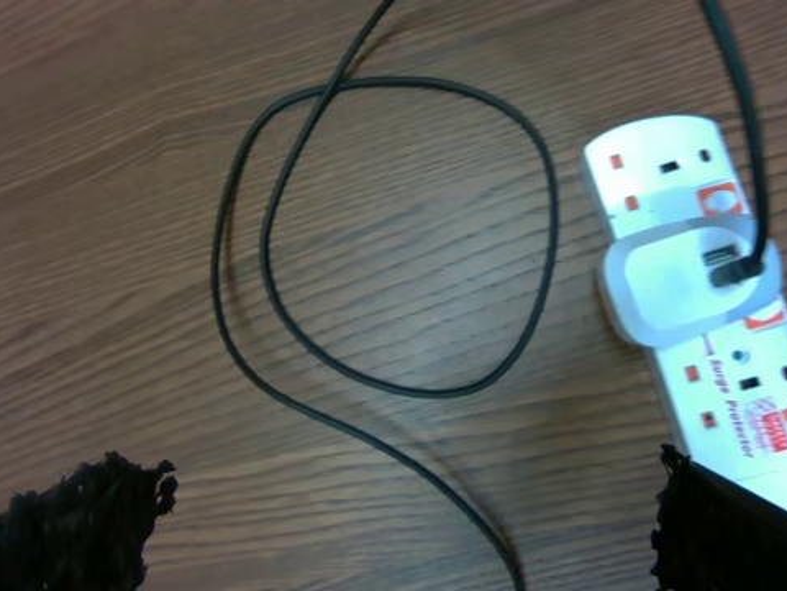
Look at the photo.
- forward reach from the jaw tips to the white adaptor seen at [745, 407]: 12.7cm
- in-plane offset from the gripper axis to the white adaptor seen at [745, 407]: 15.2cm to the right, 7.7cm down
